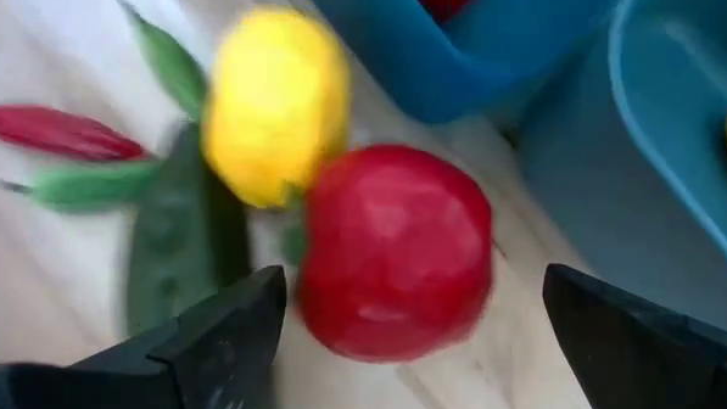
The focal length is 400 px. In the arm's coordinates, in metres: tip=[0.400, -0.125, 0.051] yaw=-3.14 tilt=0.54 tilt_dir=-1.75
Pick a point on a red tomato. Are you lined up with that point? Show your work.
Red tomato: pixel (393, 281)
Spot straight below the gripper: (419, 285)
Error right in the picture ≈ -0.008 m
Error up in the picture ≈ 0.001 m
Picture right, in the arm's axes = (cos(yaw), sin(yaw)) = (cos(-3.14), sin(-3.14)) = (-1.000, -0.002)
Picture up, in the arm's axes = (-sin(yaw), cos(yaw)) = (0.002, -1.000)
Move = error right × picture right + error up × picture up = -0.008 × (-1.000, -0.002) + 0.001 × (0.002, -1.000) = (0.008, -0.001) m
New position = tip + move = (0.400, -0.125) + (0.008, -0.001) = (0.408, -0.126) m
Distance to move = √(0.008² + (-0.001)²) = 0.008 m
Lined up (within 0.02 m)? 0.008 < 0.02, so yes
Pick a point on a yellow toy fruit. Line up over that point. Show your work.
Yellow toy fruit: pixel (278, 115)
Spot straight below the gripper: (419, 285)
Error right in the picture ≈ -0.041 m
Error up in the picture ≈ 0.050 m
Picture right, in the arm's axes = (cos(yaw), sin(yaw)) = (cos(-3.14), sin(-3.14)) = (-1.000, -0.002)
Picture up, in the arm's axes = (-sin(yaw), cos(yaw)) = (0.002, -1.000)
Move = error right × picture right + error up × picture up = -0.041 × (-1.000, -0.002) + 0.050 × (0.002, -1.000) = (0.041, -0.050) m
New position = tip + move = (0.400, -0.125) + (0.041, -0.050) = (0.441, -0.175) m
Distance to move = √(0.041² + (-0.050)²) = 0.065 m
Lined up before the move (within 0.02 m)? 0.065 ≥ 0.02, so no
